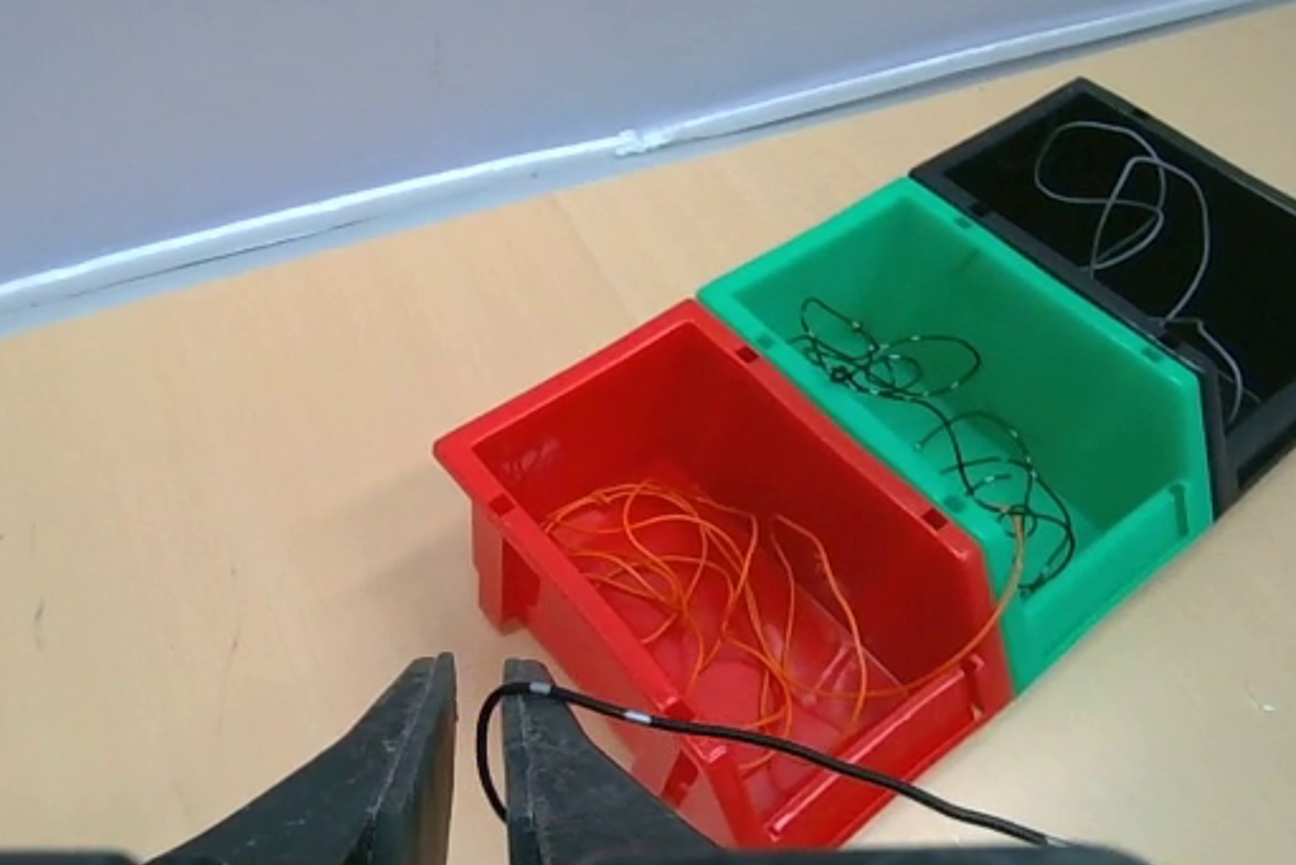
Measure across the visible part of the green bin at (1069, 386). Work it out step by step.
Physical size ~ 18.0 cm
Edges: (843, 211), (1143, 579)
Size in pixels = sqrt((1143 - 843)**2 + (579 - 211)**2) = 475 px
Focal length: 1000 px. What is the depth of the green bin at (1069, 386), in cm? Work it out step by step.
Depth = focal length * physical size / size in pixels = 1000 * 18.0 / 475 = 37.9 cm
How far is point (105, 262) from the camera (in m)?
0.48
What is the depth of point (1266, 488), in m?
0.42
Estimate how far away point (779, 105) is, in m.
0.56
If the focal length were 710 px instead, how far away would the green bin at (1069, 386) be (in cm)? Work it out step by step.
Depth = focal length * physical size / size in pixels = 710 * 18.0 / 475 = 26.9 cm
